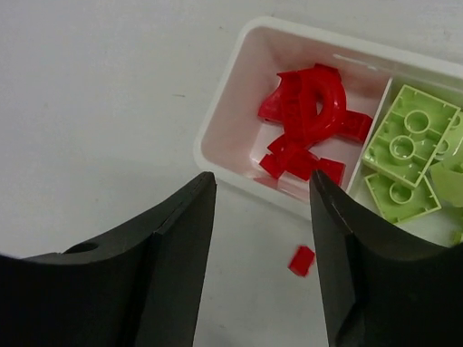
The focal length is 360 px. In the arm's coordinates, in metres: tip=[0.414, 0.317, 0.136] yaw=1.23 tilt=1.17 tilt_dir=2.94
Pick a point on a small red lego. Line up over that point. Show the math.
Small red lego: at (303, 258)
Going straight down, the gripper lands at: (290, 189)
Error right in the image ≈ -0.011 m (measured parallel to the ground, though from here the point appears right of the landing spot)
Error up in the image ≈ -0.039 m
Image right, in the arm's axes = (cos(yaw), sin(yaw)) = (cos(1.23), sin(1.23)) = (0.334, 0.942)
Image up, in the arm's axes = (-sin(yaw), cos(yaw)) = (-0.942, 0.334)
Move = error right × image right + error up × image up = -0.011 × (0.334, 0.942) + (-0.039) × (-0.942, 0.334) = (0.033, -0.023) m
Target = tip + move = (0.414, 0.317) + (0.033, -0.023) = (0.447, 0.294) m
Length of the move = √(0.033² + (-0.023)²) = 0.040 m
Lined up before moving (within 0.02 m)? 0.040 ≥ 0.02, so no
